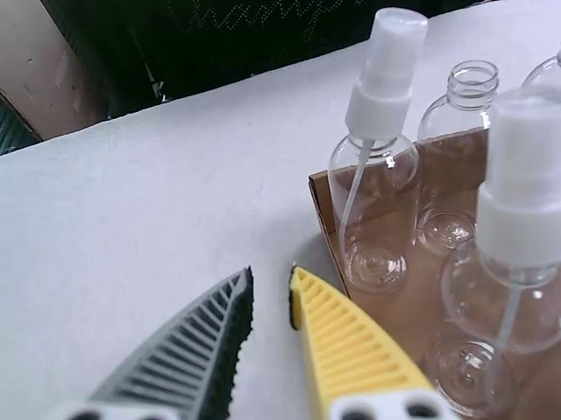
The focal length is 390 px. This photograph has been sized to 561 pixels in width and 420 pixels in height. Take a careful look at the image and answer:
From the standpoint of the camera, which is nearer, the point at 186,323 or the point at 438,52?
the point at 186,323

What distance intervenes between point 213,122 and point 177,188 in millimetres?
83

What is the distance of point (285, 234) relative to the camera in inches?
10.56

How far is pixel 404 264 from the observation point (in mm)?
233

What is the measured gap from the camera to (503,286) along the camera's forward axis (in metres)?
0.109

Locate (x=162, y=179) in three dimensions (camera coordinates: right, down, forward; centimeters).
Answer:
(-10.0, -2.6, 33.2)

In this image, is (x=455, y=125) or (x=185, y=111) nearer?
(x=455, y=125)

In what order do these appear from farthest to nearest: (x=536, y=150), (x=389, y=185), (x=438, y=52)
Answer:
1. (x=438, y=52)
2. (x=389, y=185)
3. (x=536, y=150)

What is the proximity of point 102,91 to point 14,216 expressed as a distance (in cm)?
101.4

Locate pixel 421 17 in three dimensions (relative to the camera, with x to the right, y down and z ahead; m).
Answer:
(0.045, -0.063, 0.128)

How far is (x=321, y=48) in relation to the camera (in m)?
0.507

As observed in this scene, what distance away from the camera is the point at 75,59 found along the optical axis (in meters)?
1.113

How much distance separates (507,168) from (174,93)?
588mm

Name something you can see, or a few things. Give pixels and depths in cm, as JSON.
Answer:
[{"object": "capped bottles", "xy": [373, 188], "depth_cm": 16.5}]

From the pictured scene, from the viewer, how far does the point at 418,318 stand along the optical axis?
8.44 inches

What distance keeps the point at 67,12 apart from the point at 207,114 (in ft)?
3.463

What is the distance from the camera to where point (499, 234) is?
3.79 inches

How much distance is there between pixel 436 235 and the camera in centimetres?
24.2
